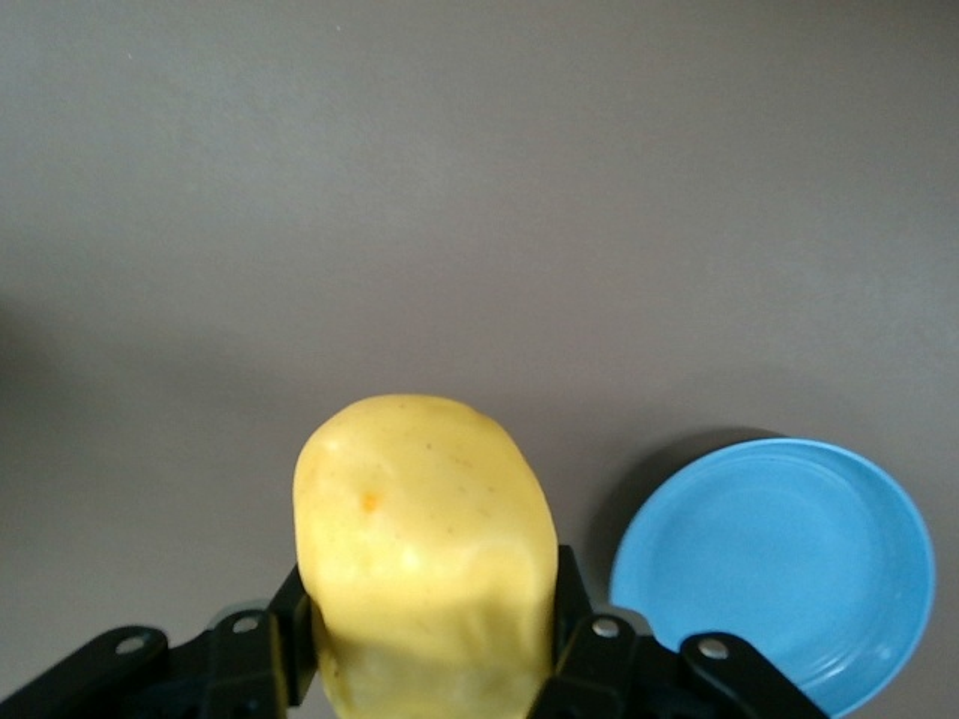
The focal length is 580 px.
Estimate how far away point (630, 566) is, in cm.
35.8
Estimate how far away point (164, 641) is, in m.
0.110
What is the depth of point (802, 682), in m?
0.373
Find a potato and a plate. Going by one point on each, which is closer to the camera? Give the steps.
Potato: pixel (423, 553), depth: about 11.8 cm
Plate: pixel (778, 562), depth: about 36.7 cm
Comparison: 11.8 < 36.7
Closer: potato
